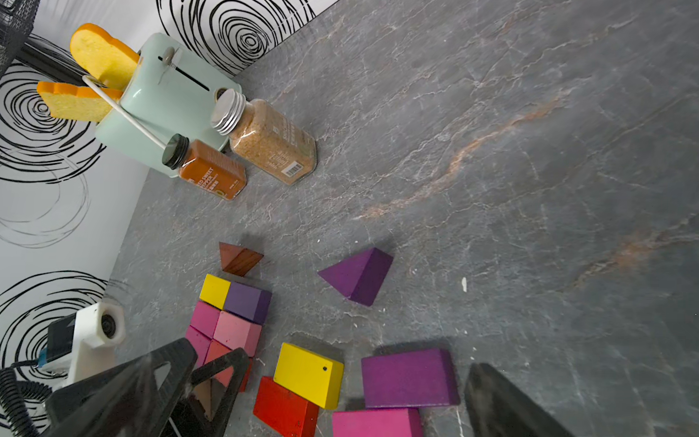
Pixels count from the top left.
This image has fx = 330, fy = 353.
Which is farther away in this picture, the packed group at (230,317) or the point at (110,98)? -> point at (110,98)
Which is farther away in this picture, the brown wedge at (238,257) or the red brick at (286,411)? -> brown wedge
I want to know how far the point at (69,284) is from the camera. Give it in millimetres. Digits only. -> 672
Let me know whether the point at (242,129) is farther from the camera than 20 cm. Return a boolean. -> true
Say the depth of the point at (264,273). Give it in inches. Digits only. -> 14.2
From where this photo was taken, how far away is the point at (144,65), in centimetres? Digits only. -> 40.3
